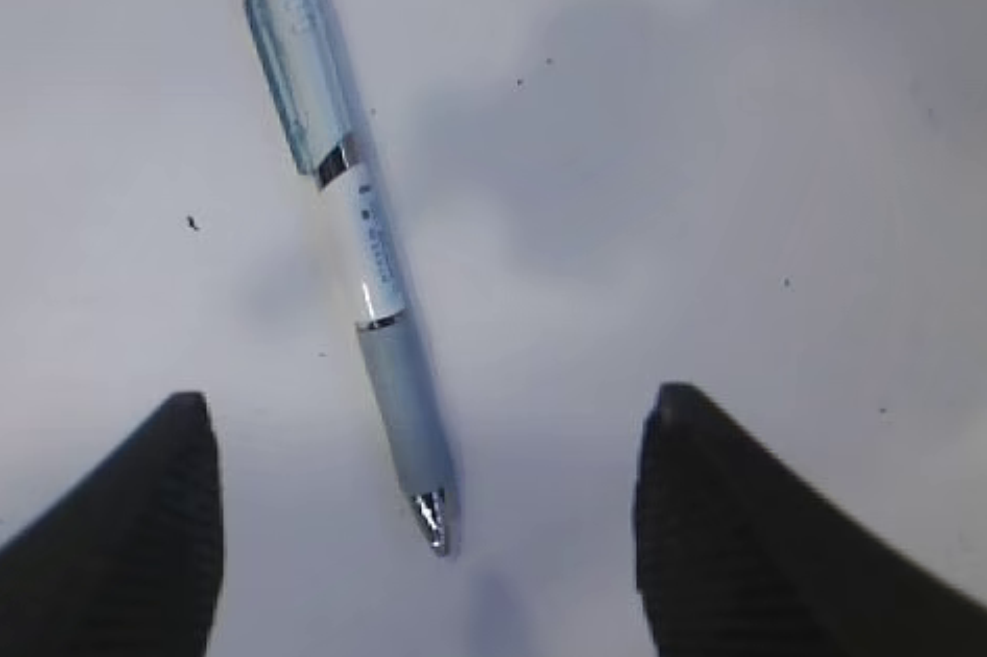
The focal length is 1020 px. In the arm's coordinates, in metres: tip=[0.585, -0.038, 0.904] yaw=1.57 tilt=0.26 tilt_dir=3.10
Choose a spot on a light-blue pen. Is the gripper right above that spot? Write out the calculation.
Light-blue pen: pixel (345, 192)
Where the gripper would land: (407, 231)
Gap right in the picture ≈ -0.014 m
Gap up in the picture ≈ 0.010 m
Picture right, in the arm's axes = (cos(yaw), sin(yaw)) = (cos(1.57), sin(1.57)) = (0.001, 1.000)
Picture up, in the arm's axes = (-sin(yaw), cos(yaw)) = (-1.000, 0.001)
Move = gap right × picture right + gap up × picture up = -0.014 × (0.001, 1.000) + 0.010 × (-1.000, 0.001) = (-0.010, -0.014) m
New position = tip + move = (0.585, -0.038) + (-0.010, -0.014) = (0.575, -0.052) m
Distance to move = √((-0.010)² + (-0.014)²) = 0.017 m
Lined up (within 0.02 m)? 0.017 < 0.02, so yes
